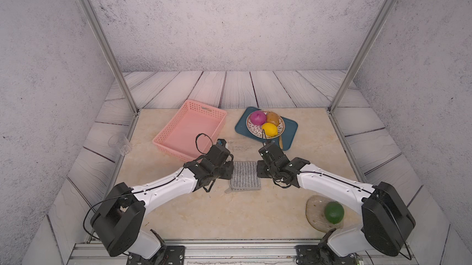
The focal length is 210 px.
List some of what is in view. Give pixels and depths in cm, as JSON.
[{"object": "purple onion", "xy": [257, 118], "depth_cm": 110.9}, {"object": "clear plastic cup", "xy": [120, 142], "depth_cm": 104.8}, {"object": "teal rectangular tray", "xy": [241, 127], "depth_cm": 114.3}, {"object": "brown round fruit", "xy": [271, 116], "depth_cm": 112.5}]
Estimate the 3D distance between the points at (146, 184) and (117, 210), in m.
0.09
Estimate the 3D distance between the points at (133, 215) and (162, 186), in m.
0.10
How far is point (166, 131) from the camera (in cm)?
106.8
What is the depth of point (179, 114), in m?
1.13
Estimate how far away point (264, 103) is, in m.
1.24
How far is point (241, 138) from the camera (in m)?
1.10
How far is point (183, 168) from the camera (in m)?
0.58
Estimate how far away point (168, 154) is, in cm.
103.2
